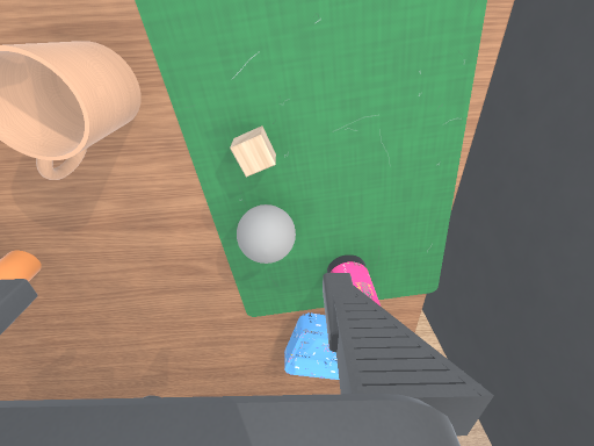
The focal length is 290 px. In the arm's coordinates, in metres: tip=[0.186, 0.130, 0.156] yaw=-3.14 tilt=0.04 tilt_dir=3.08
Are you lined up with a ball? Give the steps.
Ball: pixel (266, 234)
Where the gripper would land: (241, 125)
Error right in the image ≈ 0.020 m
Error up in the image ≈ -0.094 m
Image right, in the arm's axes = (cos(yaw), sin(yaw)) = (cos(-3.14), sin(-3.14)) = (-1.000, -0.002)
Image up, in the arm's axes = (-sin(yaw), cos(yaw)) = (0.002, -1.000)
Move = error right × image right + error up × image up = 0.020 × (-1.000, -0.002) + (-0.094) × (0.002, -1.000) = (-0.020, 0.094) m
Target = tip + move = (0.186, 0.130) + (-0.020, 0.094) = (0.166, 0.224) m
Length of the move = √((-0.020)² + 0.094²) = 0.096 m
Lined up (within 0.02 m)? 0.096 ≥ 0.02, so no
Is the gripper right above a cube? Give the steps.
Cube: pixel (253, 151)
Where the gripper would land: (241, 125)
Error right in the image ≈ 0.013 m
Error up in the image ≈ -0.016 m
Image right, in the arm's axes = (cos(yaw), sin(yaw)) = (cos(-3.14), sin(-3.14)) = (-1.000, -0.002)
Image up, in the arm's axes = (-sin(yaw), cos(yaw)) = (0.002, -1.000)
Move = error right × image right + error up × image up = 0.013 × (-1.000, -0.002) + (-0.016) × (0.002, -1.000) = (-0.013, 0.016) m
Target = tip + move = (0.186, 0.130) + (-0.013, 0.016) = (0.173, 0.146) m
Length of the move = √((-0.013)² + 0.016²) = 0.021 m
Lined up (within 0.02 m)? 0.021 ≥ 0.02, so no
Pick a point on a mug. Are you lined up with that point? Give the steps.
Mug: pixel (53, 108)
Where the gripper would land: (241, 125)
Error right in the image ≈ -0.159 m
Error up in the image ≈ 0.026 m
Image right, in the arm's axes = (cos(yaw), sin(yaw)) = (cos(-3.14), sin(-3.14)) = (-1.000, -0.002)
Image up, in the arm's axes = (-sin(yaw), cos(yaw)) = (0.002, -1.000)
Move = error right × image right + error up × image up = -0.159 × (-1.000, -0.002) + 0.026 × (0.002, -1.000) = (0.159, -0.026) m
Target = tip + move = (0.186, 0.130) + (0.159, -0.026) = (0.345, 0.104) m
Length of the move = √(0.159² + (-0.026)²) = 0.161 m
Lined up (within 0.02 m)? 0.161 ≥ 0.02, so no
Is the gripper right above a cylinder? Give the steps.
Cylinder: pixel (19, 265)
Where the gripper would land: (241, 125)
Error right in the image ≈ -0.285 m
Error up in the image ≈ -0.154 m
Image right, in the arm's axes = (cos(yaw), sin(yaw)) = (cos(-3.14), sin(-3.14)) = (-1.000, -0.002)
Image up, in the arm's axes = (-sin(yaw), cos(yaw)) = (0.002, -1.000)
Move = error right × image right + error up × image up = -0.285 × (-1.000, -0.002) + (-0.154) × (0.002, -1.000) = (0.285, 0.155) m
Target = tip + move = (0.186, 0.130) + (0.285, 0.155) = (0.471, 0.285) m
Length of the move = √(0.285² + 0.155²) = 0.324 m
Lined up (within 0.02 m)? 0.324 ≥ 0.02, so no
